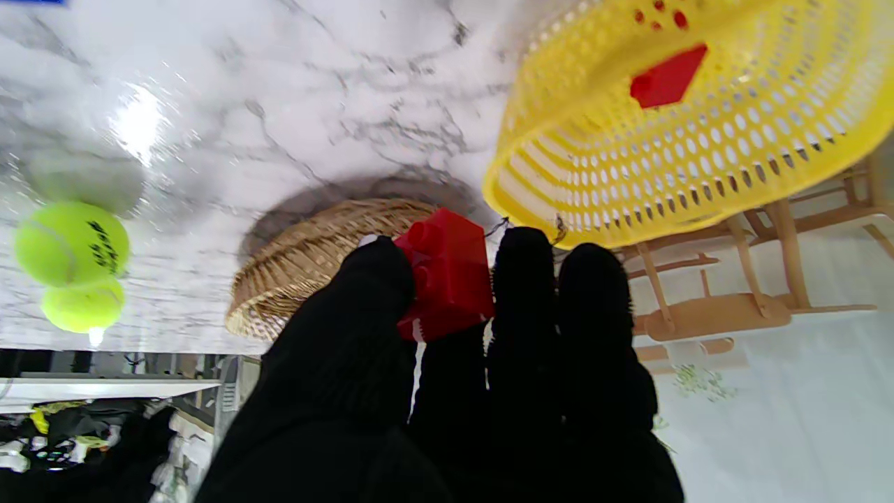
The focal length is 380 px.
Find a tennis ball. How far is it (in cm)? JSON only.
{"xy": [72, 246], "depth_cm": 25.6}
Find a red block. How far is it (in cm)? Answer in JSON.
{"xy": [442, 243], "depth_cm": 11.2}
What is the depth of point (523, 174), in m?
0.230
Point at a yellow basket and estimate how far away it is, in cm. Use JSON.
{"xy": [612, 166], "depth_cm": 26.3}
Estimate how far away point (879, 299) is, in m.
0.484
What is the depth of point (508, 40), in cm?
18.6
